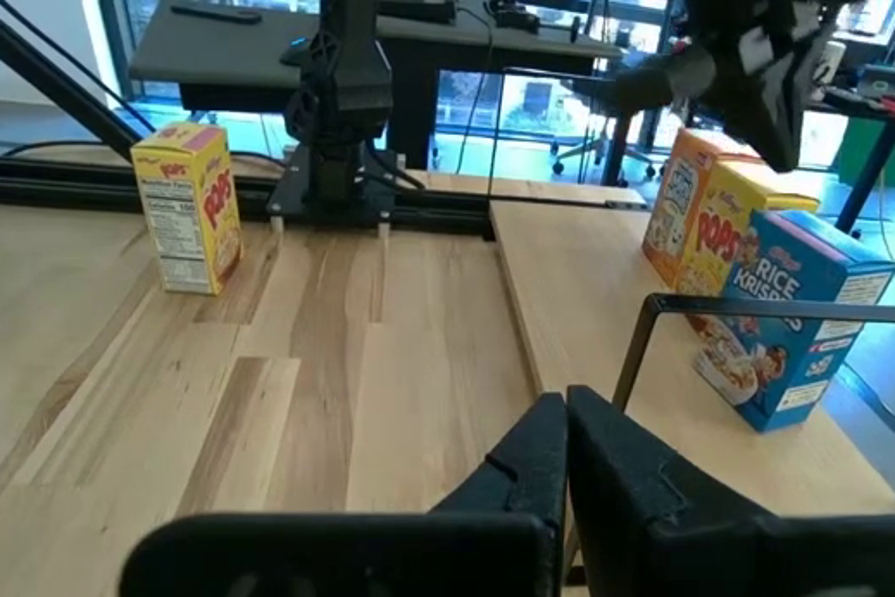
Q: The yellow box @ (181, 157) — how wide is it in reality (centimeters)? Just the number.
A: 7
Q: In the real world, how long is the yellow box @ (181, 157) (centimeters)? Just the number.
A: 13
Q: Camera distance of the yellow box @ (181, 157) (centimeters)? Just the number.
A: 40
